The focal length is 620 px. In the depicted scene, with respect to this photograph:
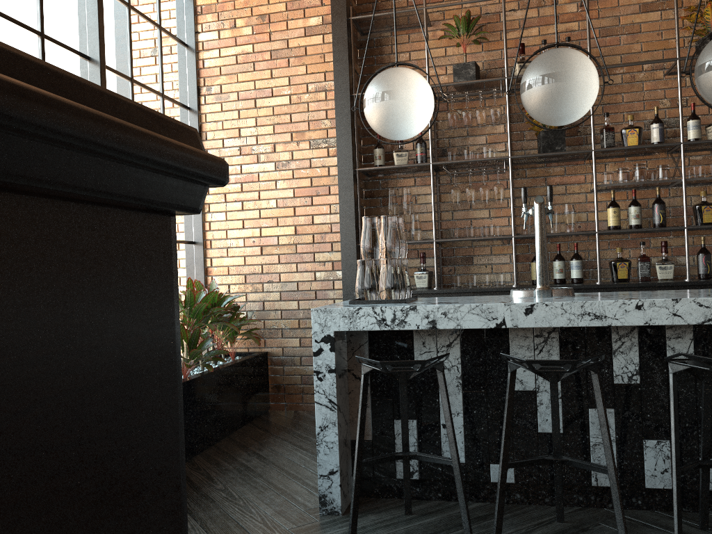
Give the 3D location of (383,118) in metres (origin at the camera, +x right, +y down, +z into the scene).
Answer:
(0.13, -0.68, 2.84)

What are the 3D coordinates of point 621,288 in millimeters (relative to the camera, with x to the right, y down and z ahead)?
(1781, 147, 4130)

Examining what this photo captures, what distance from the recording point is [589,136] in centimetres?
463

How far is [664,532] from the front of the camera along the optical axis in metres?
2.37

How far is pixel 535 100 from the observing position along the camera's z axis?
271 cm

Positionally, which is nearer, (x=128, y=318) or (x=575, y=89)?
(x=128, y=318)

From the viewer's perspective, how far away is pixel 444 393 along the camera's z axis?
2.42m

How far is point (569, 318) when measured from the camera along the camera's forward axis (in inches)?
96.3

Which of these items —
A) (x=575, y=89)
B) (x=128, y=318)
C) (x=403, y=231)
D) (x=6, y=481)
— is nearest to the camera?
(x=6, y=481)

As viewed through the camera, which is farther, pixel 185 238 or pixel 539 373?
pixel 185 238

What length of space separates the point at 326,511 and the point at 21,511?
2.59 meters

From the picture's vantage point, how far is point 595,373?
2274mm

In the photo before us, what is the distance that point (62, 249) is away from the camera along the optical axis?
0.30 meters

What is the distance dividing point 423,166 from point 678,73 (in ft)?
6.01

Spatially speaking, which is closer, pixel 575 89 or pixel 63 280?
pixel 63 280

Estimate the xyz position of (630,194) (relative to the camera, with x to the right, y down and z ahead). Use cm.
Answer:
(204, -54, 456)

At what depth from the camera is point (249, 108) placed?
15.9ft

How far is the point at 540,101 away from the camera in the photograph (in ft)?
8.83

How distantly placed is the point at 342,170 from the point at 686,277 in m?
2.51

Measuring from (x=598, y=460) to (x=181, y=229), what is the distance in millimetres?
3369

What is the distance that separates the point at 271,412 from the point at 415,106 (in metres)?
2.82

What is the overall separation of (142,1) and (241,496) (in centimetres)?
341

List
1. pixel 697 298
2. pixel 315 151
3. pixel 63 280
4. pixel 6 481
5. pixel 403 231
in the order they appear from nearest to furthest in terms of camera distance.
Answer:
pixel 6 481
pixel 63 280
pixel 697 298
pixel 403 231
pixel 315 151
